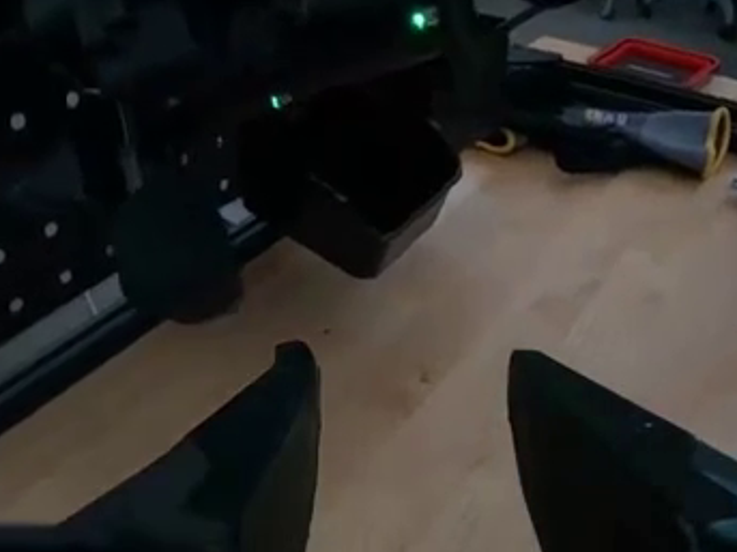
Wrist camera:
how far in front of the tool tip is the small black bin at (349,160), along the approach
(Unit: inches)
11.7 inches
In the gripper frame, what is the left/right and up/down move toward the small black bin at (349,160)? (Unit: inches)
left: 0.4 inches, down: 1.0 inches
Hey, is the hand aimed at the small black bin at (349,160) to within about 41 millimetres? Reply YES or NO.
YES
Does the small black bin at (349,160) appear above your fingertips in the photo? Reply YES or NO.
YES
